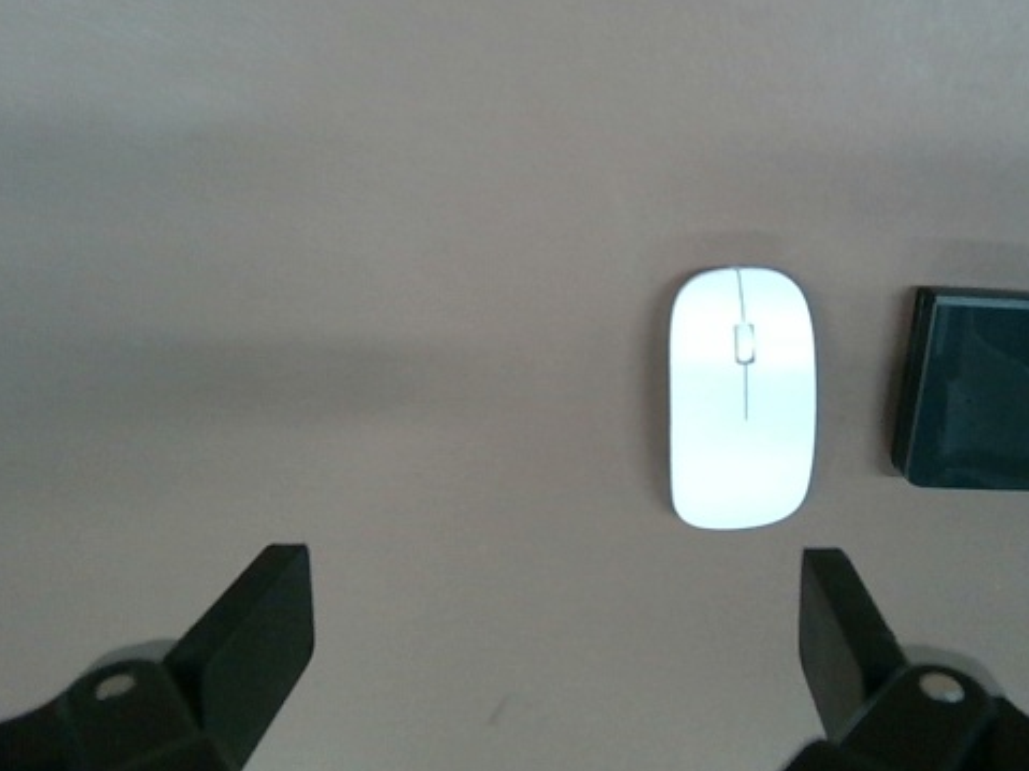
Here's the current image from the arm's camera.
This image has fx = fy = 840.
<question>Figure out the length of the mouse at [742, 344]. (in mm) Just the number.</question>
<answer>108</answer>
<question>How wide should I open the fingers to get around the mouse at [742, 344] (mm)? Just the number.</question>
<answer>56</answer>
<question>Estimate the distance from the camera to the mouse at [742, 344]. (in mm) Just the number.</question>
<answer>316</answer>
